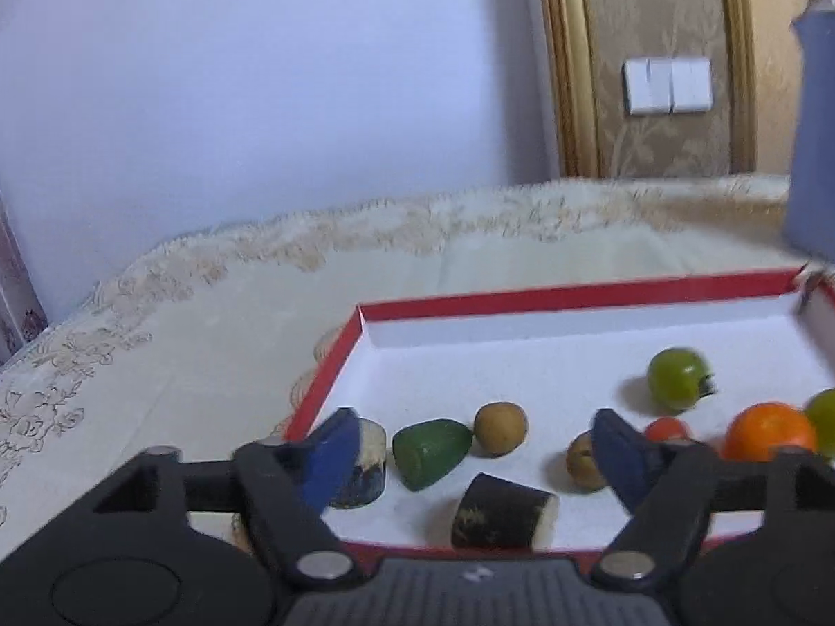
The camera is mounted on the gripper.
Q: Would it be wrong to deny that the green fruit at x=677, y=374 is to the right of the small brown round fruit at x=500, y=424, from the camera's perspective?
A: yes
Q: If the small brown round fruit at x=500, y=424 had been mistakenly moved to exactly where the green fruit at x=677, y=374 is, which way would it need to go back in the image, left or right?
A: left
